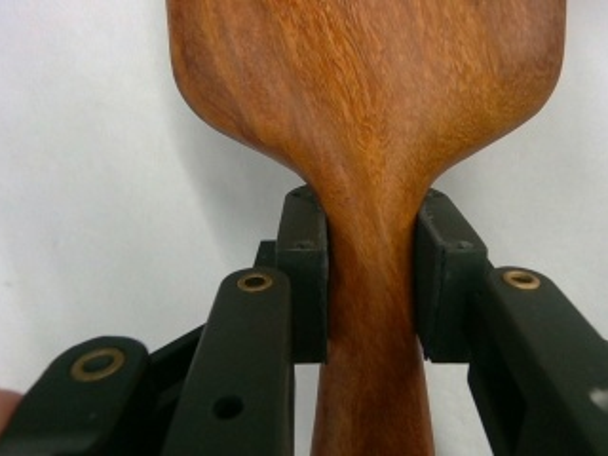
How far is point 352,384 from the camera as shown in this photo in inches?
3.39

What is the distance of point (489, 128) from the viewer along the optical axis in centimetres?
8.9

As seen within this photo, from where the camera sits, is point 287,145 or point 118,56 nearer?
point 287,145

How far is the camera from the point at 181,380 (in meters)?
0.071

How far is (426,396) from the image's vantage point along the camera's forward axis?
0.090 metres

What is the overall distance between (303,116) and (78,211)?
8.7 centimetres

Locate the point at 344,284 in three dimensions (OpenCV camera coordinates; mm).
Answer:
(9, 12, 88)

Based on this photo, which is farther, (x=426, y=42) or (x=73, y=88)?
(x=73, y=88)

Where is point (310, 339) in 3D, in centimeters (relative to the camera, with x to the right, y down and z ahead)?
(0.2, 2.2, 8.1)

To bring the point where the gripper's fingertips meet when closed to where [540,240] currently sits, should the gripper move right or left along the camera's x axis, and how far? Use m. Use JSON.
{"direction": "right", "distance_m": 0.059}

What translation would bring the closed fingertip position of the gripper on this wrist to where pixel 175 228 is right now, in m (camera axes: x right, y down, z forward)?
(-0.057, -0.006, 0.021)

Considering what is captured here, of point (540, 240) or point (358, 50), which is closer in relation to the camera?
point (358, 50)

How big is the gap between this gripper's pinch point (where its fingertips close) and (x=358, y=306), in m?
0.028

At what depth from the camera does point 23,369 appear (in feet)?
0.416

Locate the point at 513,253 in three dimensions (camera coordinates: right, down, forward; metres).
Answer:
(0.067, 0.008, 0.126)

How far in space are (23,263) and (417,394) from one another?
0.399 feet

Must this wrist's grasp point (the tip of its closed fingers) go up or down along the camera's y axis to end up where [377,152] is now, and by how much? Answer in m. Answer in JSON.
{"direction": "up", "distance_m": 0.022}

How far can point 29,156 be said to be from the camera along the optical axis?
0.456ft

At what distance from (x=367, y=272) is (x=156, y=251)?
0.074 metres

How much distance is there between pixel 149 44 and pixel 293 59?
8.2 centimetres

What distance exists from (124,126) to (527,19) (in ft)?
0.395

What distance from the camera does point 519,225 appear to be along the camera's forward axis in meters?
0.128

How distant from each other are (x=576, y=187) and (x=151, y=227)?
5.46 inches

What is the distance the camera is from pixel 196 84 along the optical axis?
9.2 cm

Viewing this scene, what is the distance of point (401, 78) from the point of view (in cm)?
8.5
